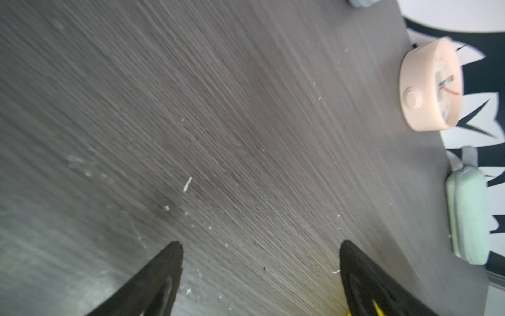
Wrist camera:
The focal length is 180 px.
(1) L/R offset to the pink round clock @ (428,87) from the tips? Answer in a sentence.
Solution: I'd say 236 mm to the right.
(2) Along the gripper's forward direction, how far do the fingertips have left to the pink round clock @ (428,87)? Tell me briefly.
Solution: Around 187 mm to go.
